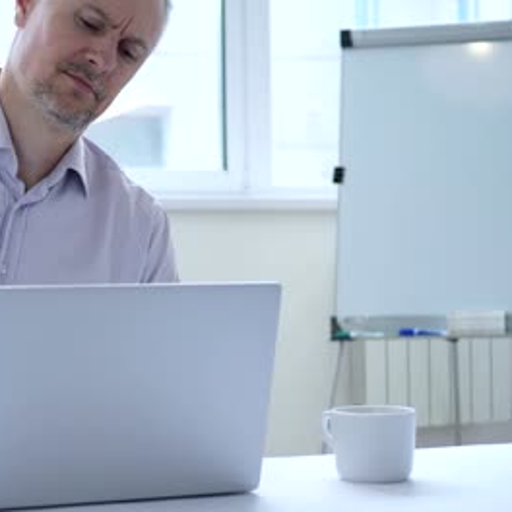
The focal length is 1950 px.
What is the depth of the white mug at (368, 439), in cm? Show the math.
Edge pixels: (321, 432), (416, 432)
Real span ≈ 11.1 cm
Apparent span = 416 − 321 = 95 px
Distance = focal length × real span ÷ apparent span = 1950 × 11.1 ÷ 95 = 227.8 cm
